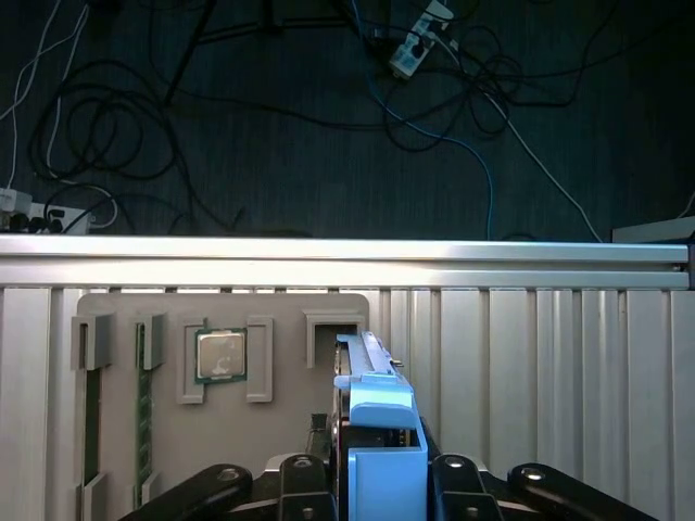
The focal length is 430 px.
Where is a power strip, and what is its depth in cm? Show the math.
Position in the image: (411, 53)
Opposite edges: (408, 32), (430, 48)
Size in pixels = sqrt((430 - 408)**2 + (48 - 32)**2) = 27 px
Real size ~ 7.5 cm
Distance = focal length * real size / size in pixels = 430 * 7.5 / 27 = 119.4 cm
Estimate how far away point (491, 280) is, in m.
0.34
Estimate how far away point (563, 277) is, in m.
0.35
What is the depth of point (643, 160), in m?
1.26
